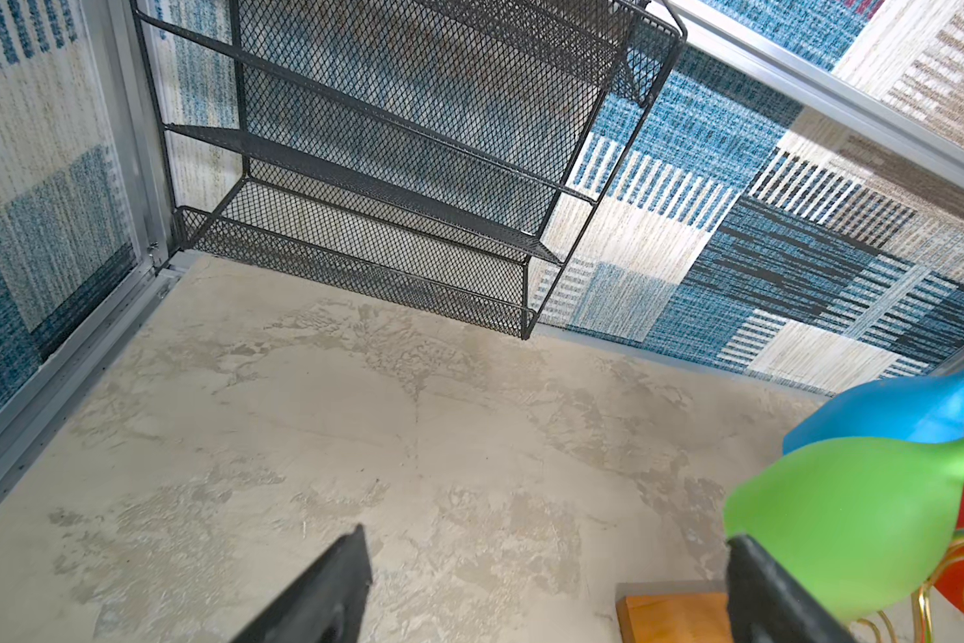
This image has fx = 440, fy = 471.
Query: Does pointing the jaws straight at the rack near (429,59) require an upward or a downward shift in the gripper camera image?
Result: Up.
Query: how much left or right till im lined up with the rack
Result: 106 mm to the left.
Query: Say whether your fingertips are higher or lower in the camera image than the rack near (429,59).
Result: Lower.
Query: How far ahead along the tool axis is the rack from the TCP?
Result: 421 mm.
